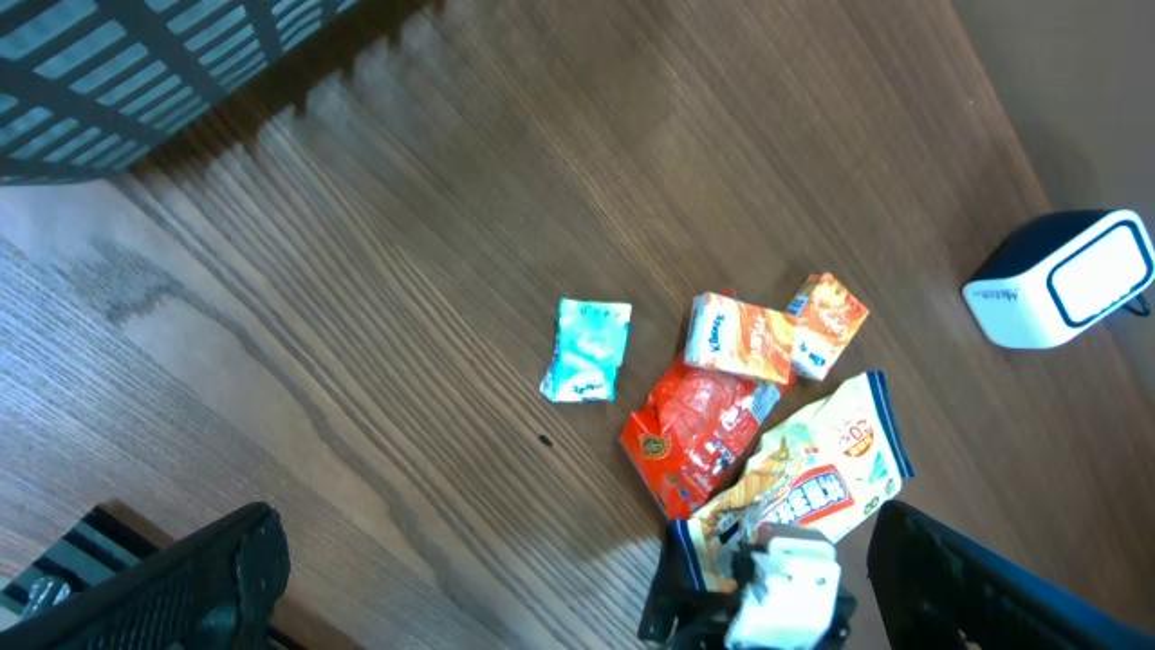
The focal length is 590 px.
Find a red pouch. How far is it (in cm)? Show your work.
Position in the image: (695, 425)
Opposite edges: (648, 395), (735, 458)
Apparent size = √((735 - 648)² + (458 - 395)²) = 107 px
True size ≈ 8.3 cm
Depth = focal length × true size / apparent size = 590 × 8.3 / 107 = 45.8 cm
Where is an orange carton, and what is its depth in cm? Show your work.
Position in the image: (827, 313)
Opposite edges: (790, 305), (845, 346)
Apparent size = √((845 - 790)² + (346 - 305)²) = 69 px
True size ≈ 5.7 cm
Depth = focal length × true size / apparent size = 590 × 5.7 / 69 = 48.7 cm
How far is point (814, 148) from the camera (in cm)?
48.2
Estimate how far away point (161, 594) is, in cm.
6.8
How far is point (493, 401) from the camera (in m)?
0.417
